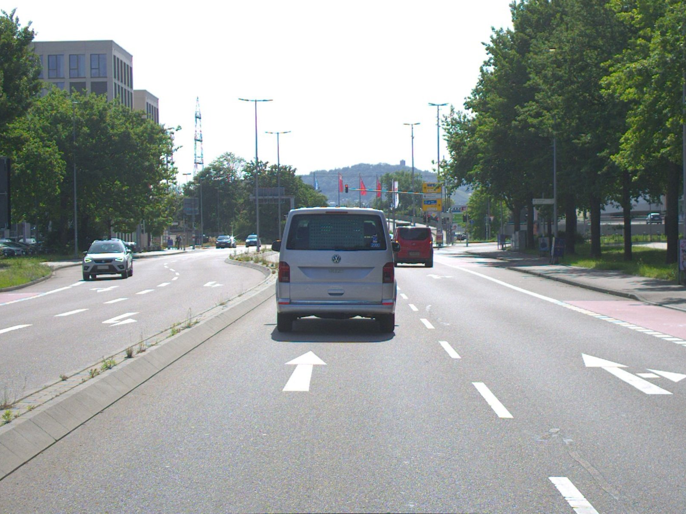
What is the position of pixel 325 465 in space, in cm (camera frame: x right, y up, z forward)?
(-11, -138, 978)

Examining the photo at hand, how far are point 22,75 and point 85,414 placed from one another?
49.0 metres

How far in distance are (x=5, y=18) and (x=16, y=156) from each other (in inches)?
306

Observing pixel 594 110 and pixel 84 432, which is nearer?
pixel 84 432

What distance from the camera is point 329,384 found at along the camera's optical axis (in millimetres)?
15232

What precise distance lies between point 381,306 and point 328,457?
11528 mm

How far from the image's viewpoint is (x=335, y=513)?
8155 millimetres

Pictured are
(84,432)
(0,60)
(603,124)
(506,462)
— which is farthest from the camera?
(603,124)

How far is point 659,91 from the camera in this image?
39854 millimetres

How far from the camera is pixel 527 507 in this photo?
8.32m

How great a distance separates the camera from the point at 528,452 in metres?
10.6

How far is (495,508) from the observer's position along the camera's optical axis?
8.31 metres

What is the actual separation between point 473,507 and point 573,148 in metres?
65.3

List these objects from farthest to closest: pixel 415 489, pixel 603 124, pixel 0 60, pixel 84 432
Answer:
pixel 603 124 → pixel 0 60 → pixel 84 432 → pixel 415 489

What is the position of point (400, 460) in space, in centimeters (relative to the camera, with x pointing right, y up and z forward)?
(40, -140, 1012)

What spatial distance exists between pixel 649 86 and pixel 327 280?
820 inches

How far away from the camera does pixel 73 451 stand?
33.9 feet

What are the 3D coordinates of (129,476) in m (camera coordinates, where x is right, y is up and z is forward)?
(-1.35, -1.38, 9.29)

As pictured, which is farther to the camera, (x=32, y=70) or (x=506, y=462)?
(x=32, y=70)

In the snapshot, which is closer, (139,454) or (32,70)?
(139,454)

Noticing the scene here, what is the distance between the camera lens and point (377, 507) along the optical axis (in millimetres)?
8318

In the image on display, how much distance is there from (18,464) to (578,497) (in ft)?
11.5

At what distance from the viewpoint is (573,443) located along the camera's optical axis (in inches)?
435
